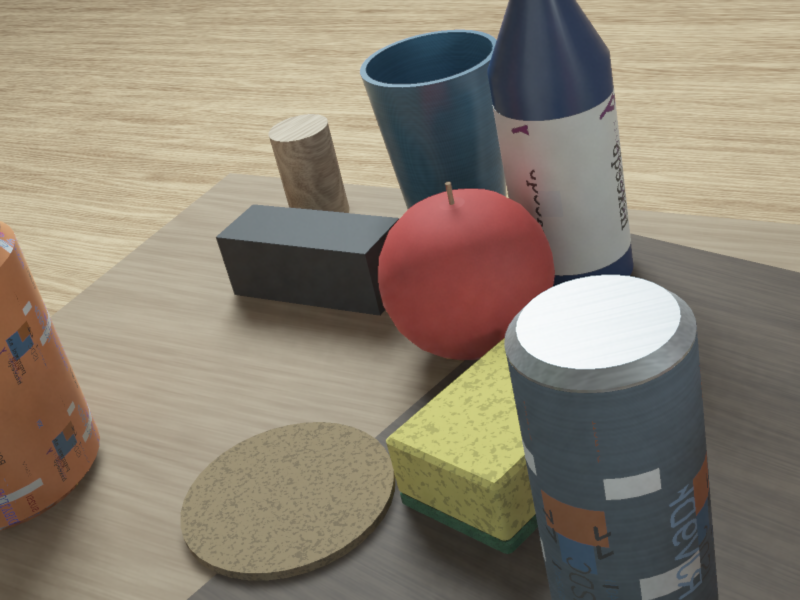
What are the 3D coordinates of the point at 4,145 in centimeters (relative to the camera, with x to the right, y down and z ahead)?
(-93.4, -36.5, 280.2)

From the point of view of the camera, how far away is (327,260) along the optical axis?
60.1cm

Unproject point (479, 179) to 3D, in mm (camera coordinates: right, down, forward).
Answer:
(41, -62, 615)

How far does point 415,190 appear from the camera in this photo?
62.2cm

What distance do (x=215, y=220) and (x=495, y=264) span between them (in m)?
0.275

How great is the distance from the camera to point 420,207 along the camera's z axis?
536mm

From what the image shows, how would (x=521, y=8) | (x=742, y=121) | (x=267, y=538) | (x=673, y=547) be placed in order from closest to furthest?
(x=673, y=547)
(x=267, y=538)
(x=521, y=8)
(x=742, y=121)

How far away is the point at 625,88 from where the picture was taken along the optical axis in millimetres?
2374

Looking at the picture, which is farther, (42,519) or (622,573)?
(42,519)

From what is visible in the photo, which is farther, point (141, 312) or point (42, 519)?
point (141, 312)

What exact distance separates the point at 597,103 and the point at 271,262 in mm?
193

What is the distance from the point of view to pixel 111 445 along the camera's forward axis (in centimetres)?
55.7

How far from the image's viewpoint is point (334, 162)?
0.688m

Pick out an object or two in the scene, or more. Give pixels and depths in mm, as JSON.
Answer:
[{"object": "block", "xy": [306, 257], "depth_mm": 607}, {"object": "cylinder", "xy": [308, 164], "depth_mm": 676}]

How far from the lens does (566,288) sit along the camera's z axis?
34.4 centimetres

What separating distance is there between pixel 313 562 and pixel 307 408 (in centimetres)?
10.6

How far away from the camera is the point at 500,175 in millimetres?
627

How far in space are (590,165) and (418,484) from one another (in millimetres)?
175
